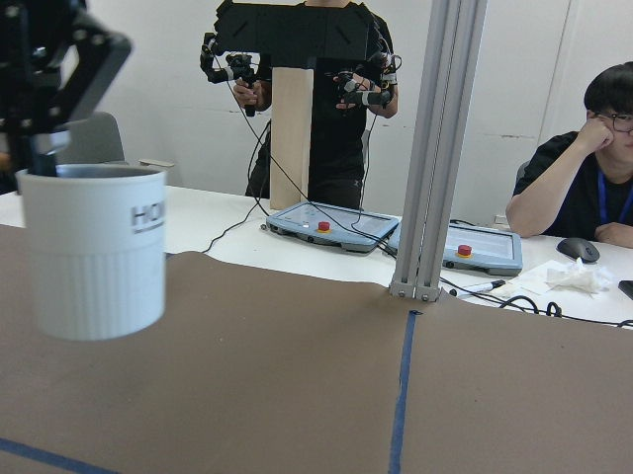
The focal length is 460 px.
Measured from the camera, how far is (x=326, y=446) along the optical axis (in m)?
0.398

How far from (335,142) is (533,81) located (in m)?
1.238

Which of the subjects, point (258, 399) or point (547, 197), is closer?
point (258, 399)

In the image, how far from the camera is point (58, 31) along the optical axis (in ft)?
1.011

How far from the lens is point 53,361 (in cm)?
48.4

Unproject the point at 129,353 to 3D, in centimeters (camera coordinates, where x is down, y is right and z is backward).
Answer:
(13.0, -20.9, -50.6)

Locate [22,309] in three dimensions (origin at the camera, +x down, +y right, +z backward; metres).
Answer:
(0.094, -0.373, -0.576)

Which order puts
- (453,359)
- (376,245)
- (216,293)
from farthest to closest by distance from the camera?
1. (376,245)
2. (216,293)
3. (453,359)

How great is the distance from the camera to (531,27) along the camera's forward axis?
2135 mm

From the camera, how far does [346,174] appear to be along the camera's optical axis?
5.305ft

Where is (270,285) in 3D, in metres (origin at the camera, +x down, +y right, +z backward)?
(0.074, -0.069, -0.671)

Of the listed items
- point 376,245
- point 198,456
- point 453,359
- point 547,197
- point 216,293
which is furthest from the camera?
point 547,197

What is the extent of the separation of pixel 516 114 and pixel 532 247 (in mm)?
1353

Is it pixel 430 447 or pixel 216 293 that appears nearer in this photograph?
pixel 430 447

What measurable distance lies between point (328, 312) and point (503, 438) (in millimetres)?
261

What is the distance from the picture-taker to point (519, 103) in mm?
2259

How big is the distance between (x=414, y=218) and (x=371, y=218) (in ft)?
1.975

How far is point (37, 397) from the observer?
1.421 feet

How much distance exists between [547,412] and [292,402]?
0.835 ft

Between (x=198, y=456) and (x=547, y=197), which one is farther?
(x=547, y=197)

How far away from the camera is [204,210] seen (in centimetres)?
129.1

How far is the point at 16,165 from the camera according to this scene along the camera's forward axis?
12.27 inches

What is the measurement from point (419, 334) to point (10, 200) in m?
1.222
